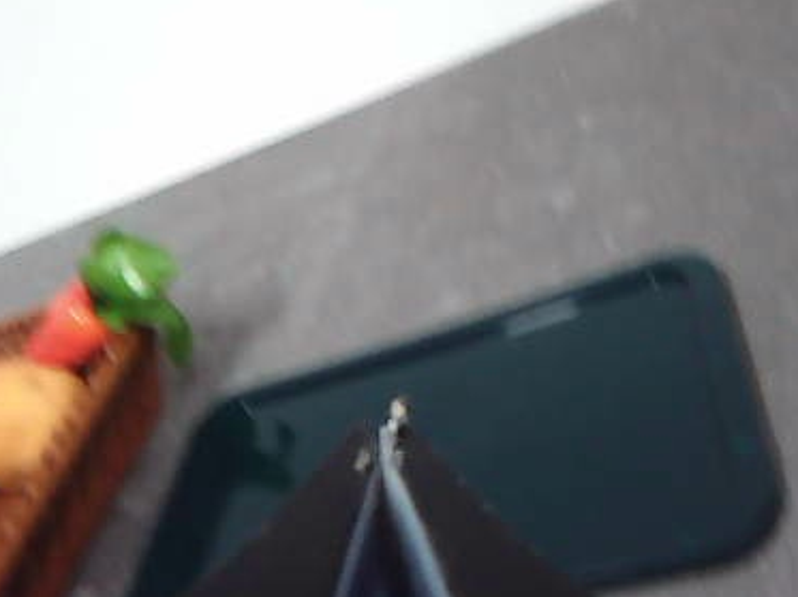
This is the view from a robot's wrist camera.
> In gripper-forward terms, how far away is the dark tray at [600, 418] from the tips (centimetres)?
22.1 centimetres
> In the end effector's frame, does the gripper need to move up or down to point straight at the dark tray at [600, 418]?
down
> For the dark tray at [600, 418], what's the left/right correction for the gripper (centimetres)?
right: 8.4 centimetres
